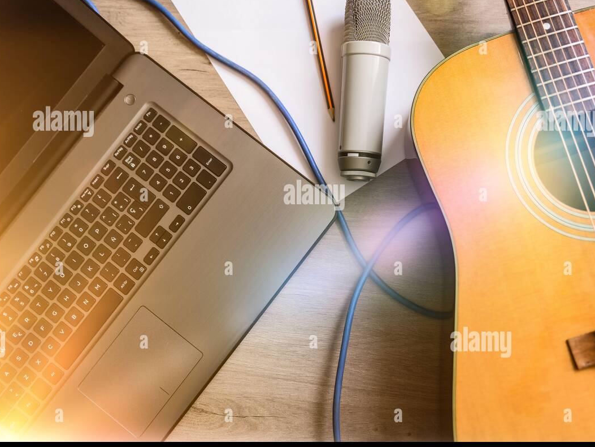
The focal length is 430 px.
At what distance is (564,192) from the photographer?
0.54 metres

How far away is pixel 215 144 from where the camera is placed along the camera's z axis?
0.57 m

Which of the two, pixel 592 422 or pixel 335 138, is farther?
pixel 335 138

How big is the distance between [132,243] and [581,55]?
62 cm

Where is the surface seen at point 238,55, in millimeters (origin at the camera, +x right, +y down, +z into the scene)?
(-89, -257, 665)

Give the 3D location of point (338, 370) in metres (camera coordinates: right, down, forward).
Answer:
(0.06, 0.20, 0.60)

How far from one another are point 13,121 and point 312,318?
1.50ft

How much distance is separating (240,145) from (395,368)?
377 millimetres

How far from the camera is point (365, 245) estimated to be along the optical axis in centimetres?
63

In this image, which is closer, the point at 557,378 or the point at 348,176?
the point at 557,378

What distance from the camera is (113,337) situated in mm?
544

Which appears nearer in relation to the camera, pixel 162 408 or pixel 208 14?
pixel 162 408

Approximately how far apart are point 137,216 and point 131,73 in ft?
0.62

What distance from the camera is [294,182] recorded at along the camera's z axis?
1.86ft

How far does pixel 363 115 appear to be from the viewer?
0.60 meters

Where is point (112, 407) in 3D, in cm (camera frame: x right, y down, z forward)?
(-23, 22, 54)

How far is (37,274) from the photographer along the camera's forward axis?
0.55 m

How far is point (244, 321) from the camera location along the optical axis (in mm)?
556

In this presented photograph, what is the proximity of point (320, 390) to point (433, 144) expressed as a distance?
0.37 meters

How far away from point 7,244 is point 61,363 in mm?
161
